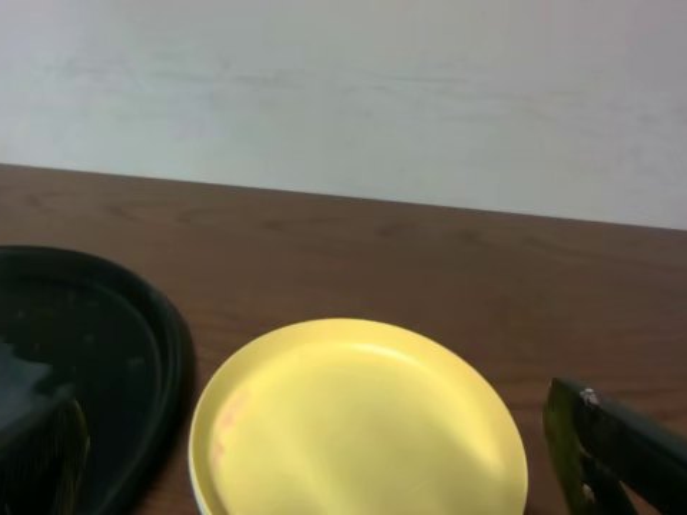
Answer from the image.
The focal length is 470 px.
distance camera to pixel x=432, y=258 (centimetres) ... 52.0
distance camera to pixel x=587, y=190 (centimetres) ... 61.0
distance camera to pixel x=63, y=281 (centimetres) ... 40.3
